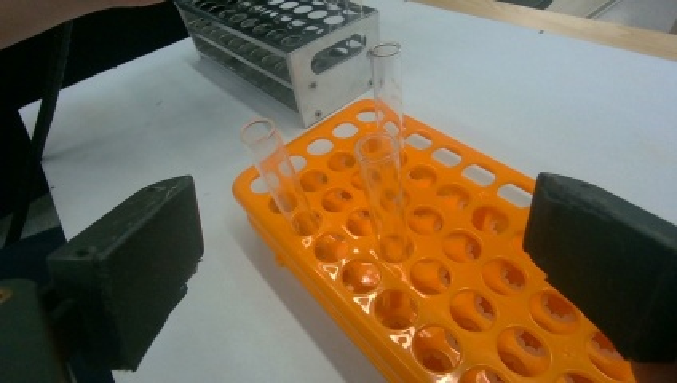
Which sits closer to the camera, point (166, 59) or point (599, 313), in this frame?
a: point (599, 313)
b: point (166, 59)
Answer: a
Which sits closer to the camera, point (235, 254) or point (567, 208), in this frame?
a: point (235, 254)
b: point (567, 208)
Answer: b
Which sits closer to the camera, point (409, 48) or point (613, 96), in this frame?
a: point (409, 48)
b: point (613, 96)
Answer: b
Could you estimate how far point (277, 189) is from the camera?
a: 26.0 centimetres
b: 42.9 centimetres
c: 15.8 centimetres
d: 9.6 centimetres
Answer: c
